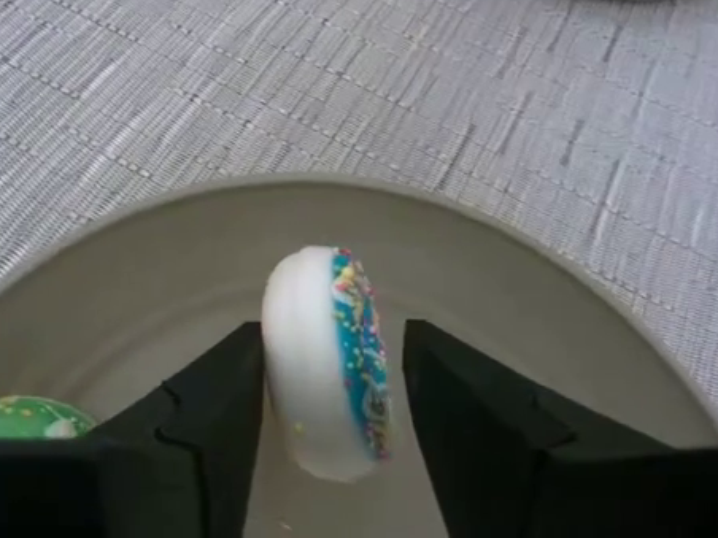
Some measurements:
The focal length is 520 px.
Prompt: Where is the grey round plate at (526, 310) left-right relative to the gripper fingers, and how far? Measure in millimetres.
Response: right 52 millimetres

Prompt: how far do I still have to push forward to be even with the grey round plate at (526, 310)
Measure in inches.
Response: about 1 inch

